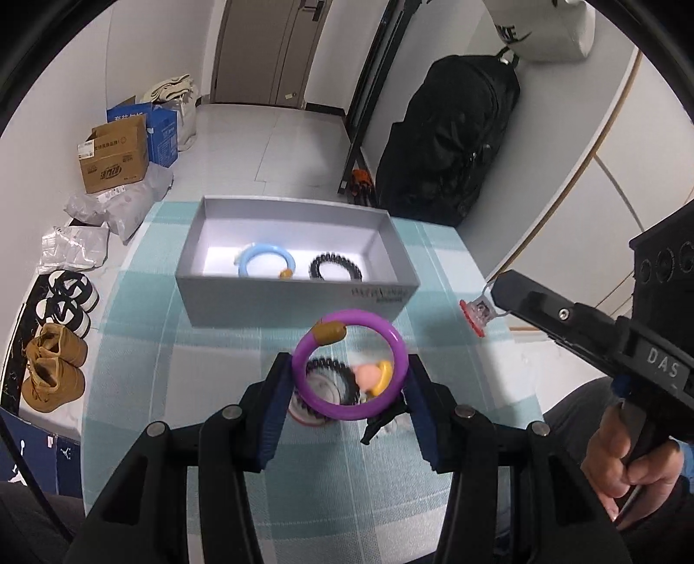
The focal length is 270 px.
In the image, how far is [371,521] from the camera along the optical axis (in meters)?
0.138

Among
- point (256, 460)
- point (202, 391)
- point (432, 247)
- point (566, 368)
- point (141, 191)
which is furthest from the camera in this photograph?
point (566, 368)

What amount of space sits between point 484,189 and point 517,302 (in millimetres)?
486

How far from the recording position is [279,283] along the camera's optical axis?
0.562 ft

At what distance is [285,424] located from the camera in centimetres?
17.1

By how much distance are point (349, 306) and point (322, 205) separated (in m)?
0.100

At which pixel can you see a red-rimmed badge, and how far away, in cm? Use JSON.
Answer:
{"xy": [476, 317], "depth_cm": 12.4}

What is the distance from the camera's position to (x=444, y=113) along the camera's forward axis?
385 mm

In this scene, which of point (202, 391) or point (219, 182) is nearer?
point (202, 391)

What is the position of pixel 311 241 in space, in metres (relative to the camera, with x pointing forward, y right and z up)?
(0.269, -0.036, 0.056)

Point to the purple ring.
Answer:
(350, 363)

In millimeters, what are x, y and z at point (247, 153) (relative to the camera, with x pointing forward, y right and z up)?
(1200, -524, 754)

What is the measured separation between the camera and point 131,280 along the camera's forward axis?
0.194 m

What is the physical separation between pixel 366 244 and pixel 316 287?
0.404ft

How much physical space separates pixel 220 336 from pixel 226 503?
173 millimetres

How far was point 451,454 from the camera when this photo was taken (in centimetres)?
6.2

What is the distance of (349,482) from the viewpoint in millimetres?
155

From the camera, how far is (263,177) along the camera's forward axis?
42.80 inches

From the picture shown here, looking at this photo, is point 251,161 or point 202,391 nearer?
point 202,391
